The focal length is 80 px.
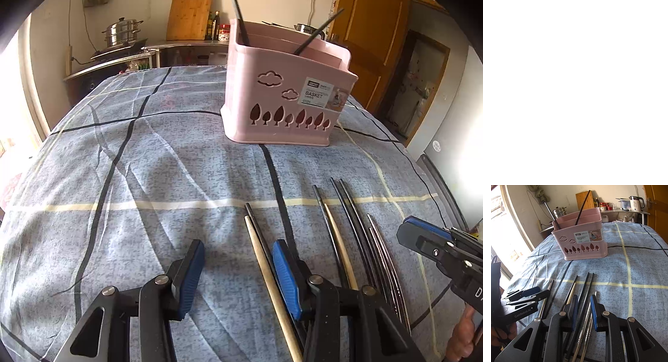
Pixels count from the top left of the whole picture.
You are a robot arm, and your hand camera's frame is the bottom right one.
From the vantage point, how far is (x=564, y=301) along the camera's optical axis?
0.576 ft

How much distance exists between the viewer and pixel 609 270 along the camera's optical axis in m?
0.193

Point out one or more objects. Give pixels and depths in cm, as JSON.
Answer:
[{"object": "chopsticks", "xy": [585, 321], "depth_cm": 13.2}, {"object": "pink basket", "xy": [583, 239], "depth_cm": 21.4}]

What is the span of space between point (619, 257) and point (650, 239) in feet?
0.681

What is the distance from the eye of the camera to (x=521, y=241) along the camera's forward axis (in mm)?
1185

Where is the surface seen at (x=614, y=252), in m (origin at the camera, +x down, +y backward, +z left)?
(-0.066, -0.235, -0.107)

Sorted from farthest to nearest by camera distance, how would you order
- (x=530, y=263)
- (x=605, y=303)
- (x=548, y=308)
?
(x=530, y=263)
(x=548, y=308)
(x=605, y=303)

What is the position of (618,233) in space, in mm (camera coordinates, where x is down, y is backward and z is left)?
(-182, -319, -174)

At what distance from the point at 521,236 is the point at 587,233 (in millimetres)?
1467

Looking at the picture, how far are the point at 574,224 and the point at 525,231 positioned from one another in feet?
4.470

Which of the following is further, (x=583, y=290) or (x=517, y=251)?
(x=517, y=251)

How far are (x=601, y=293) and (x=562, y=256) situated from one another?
0.215 metres

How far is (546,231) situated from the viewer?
1.439m

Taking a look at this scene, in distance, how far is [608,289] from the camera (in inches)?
6.32

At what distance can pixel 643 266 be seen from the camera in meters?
0.165

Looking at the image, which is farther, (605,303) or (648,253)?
(648,253)

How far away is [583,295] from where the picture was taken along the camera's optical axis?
0.172 meters

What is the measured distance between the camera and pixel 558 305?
172mm
